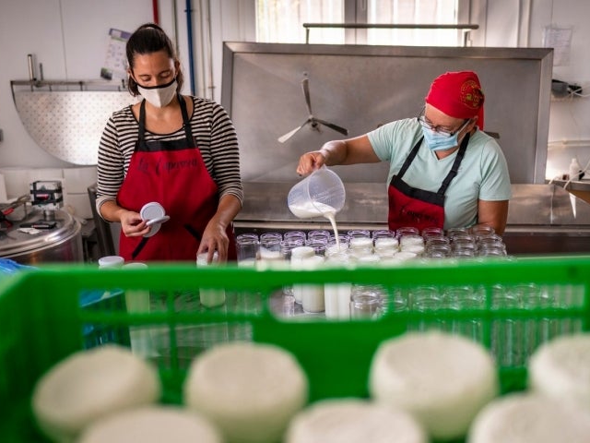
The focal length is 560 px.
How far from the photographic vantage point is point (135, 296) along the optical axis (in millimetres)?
1103

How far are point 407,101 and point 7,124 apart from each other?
2.85 meters

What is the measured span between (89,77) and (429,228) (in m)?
3.04

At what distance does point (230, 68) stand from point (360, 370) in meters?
3.30

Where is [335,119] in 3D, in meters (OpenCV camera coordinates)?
(0.27, -0.68, 3.75)

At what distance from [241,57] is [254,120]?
421 millimetres

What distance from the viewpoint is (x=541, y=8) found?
3846 millimetres

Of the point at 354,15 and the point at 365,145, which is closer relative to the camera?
the point at 365,145

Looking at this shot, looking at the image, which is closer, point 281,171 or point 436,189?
point 436,189

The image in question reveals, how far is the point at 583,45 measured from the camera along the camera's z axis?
3.88 m

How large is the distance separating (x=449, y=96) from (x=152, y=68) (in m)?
1.01

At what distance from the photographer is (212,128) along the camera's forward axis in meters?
2.12

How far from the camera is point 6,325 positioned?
0.60m

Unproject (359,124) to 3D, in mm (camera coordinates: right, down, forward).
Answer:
(431, -653, 3750)

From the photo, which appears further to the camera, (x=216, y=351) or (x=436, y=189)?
(x=436, y=189)

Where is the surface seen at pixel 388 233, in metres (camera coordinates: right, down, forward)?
(0.31, 0.04, 1.84)

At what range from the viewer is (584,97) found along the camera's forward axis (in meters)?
3.94

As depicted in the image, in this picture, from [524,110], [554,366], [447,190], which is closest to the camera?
[554,366]

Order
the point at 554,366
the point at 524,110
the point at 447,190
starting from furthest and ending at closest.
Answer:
1. the point at 524,110
2. the point at 447,190
3. the point at 554,366

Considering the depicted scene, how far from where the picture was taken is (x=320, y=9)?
13.0 feet

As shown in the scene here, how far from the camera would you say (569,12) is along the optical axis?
12.6 ft

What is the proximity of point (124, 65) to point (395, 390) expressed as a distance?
3.87 m

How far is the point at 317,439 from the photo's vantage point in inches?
19.7
